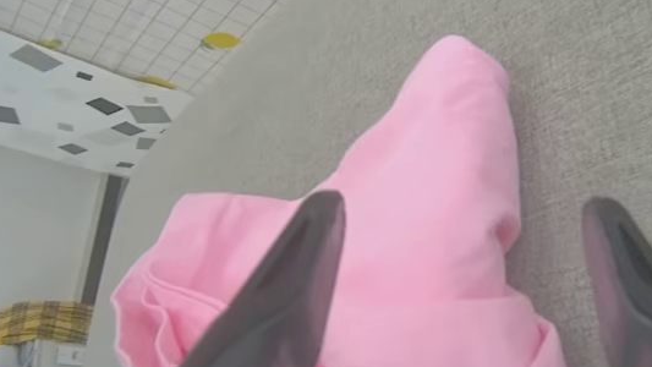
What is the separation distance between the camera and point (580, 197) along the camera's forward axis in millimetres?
176

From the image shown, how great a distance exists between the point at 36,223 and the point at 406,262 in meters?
2.180

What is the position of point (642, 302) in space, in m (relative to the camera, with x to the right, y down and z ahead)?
(0.043, 0.016, 0.077)

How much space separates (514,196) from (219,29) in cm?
114.1

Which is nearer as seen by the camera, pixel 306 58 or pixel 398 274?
pixel 398 274

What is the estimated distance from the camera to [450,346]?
14.9 centimetres

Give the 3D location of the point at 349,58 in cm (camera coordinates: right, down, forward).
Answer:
(1.4, -6.9, 33.1)

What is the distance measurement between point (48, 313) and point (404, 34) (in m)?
1.590

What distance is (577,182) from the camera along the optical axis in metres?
0.179

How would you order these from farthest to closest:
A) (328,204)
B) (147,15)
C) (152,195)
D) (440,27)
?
(147,15), (152,195), (440,27), (328,204)

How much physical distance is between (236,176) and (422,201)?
0.260 m

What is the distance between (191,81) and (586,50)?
1285 mm

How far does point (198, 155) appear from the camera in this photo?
1.664 feet

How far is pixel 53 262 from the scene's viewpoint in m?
2.132

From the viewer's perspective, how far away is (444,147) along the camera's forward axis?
17.8cm

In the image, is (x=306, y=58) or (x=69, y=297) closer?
(x=306, y=58)

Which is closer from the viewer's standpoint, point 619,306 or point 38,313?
point 619,306

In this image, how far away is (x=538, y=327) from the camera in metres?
0.155

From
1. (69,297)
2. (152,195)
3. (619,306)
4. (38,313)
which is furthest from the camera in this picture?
(69,297)

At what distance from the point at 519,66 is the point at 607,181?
6.3cm

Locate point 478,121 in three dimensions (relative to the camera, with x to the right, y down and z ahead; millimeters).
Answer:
(47, -19, 182)

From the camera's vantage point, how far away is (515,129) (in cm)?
20.8

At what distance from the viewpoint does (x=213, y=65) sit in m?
1.355
